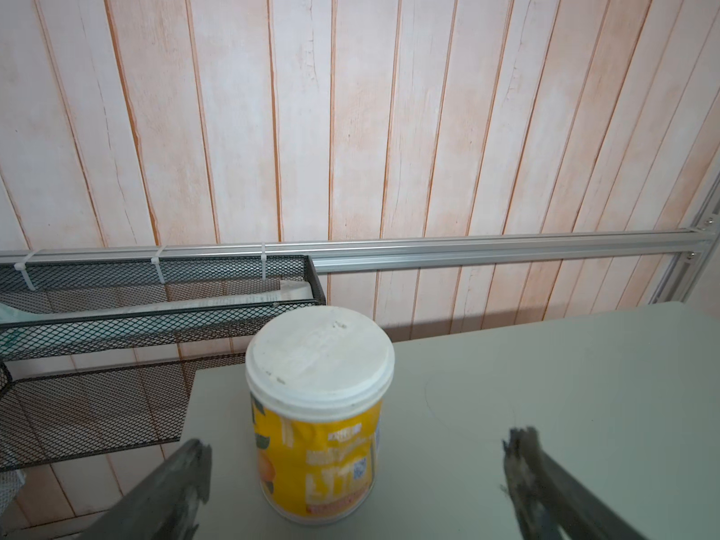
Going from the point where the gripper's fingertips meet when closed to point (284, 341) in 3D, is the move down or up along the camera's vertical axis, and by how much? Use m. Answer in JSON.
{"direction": "up", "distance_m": 0.023}

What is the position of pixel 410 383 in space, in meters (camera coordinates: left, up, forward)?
(-0.037, -0.079, 0.224)

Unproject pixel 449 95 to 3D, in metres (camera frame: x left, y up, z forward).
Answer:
(-0.113, 0.207, 0.392)

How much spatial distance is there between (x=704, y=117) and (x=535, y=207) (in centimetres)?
30.1

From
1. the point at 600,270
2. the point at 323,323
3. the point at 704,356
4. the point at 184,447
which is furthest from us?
the point at 600,270

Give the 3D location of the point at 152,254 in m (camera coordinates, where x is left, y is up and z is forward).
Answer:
(0.221, 0.015, 0.317)

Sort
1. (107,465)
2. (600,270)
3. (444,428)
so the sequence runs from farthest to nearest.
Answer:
(600,270), (107,465), (444,428)

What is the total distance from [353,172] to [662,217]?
590 mm

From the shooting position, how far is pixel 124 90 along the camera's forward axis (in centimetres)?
29.4

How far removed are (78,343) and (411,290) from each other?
39.3 cm

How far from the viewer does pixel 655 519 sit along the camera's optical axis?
0.15m

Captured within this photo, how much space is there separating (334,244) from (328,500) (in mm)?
288

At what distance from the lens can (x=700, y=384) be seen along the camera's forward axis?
0.25 meters

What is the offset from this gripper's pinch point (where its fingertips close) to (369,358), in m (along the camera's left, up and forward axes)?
(-0.006, 0.017, 0.038)

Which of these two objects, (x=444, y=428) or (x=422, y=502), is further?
(x=444, y=428)

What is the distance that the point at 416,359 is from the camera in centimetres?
24.8

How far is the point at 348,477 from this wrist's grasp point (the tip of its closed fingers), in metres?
0.05

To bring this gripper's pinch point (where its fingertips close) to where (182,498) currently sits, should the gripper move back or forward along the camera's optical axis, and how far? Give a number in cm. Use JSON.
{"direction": "back", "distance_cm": 1.7}

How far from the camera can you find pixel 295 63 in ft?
1.08

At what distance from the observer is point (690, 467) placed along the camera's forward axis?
181 mm

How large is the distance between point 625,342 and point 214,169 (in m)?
0.45

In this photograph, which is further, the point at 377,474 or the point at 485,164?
the point at 485,164

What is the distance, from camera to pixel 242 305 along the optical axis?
0.25 meters

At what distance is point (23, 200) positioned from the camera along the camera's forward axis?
11.71 inches

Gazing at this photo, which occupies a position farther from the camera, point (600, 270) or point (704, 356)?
point (600, 270)

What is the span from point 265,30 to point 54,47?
0.606ft

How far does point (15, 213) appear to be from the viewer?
299mm
